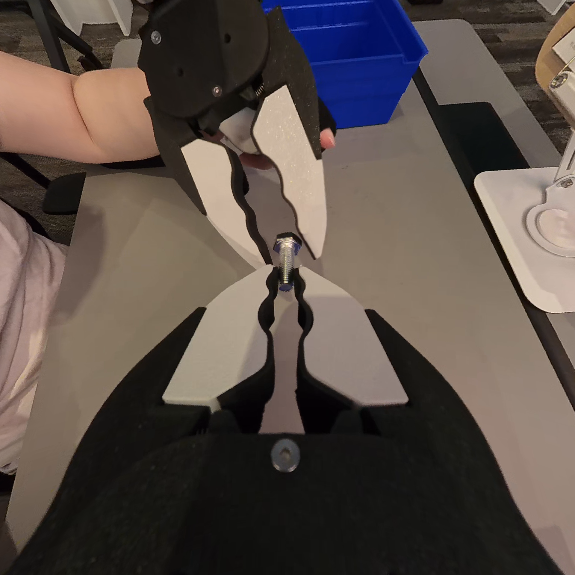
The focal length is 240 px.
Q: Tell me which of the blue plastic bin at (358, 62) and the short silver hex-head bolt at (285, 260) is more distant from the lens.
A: blue plastic bin
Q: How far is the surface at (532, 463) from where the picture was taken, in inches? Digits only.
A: 9.6
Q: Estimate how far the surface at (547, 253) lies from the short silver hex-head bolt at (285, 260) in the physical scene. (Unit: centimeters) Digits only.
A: 39.5
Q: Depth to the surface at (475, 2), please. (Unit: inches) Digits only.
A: 80.2
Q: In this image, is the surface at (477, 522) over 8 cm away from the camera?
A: No
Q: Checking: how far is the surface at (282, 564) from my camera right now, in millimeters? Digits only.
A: 36
